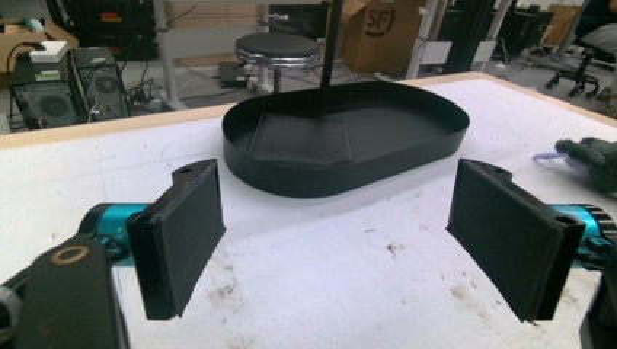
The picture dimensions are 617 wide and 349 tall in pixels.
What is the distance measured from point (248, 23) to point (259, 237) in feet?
6.071

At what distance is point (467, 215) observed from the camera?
9.6 centimetres

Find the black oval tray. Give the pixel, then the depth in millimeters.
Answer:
(349, 178), 273 millimeters

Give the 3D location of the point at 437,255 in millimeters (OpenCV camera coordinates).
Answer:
(94, 59, 231)

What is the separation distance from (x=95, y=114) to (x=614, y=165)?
1.566 meters

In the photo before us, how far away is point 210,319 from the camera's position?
17.7cm

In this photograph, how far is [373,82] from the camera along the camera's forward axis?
43.4cm

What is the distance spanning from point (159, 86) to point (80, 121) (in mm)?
729

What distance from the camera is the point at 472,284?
0.214 meters

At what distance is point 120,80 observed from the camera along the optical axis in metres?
1.374

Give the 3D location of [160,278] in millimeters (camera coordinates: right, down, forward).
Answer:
(-33, 23, 71)

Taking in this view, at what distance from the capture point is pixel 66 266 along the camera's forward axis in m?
0.058

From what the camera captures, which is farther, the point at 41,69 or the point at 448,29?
the point at 448,29

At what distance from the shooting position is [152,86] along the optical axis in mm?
1867

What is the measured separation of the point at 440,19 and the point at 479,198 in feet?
9.037

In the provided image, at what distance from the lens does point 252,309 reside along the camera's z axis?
185mm

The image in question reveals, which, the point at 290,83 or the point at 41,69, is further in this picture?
the point at 290,83
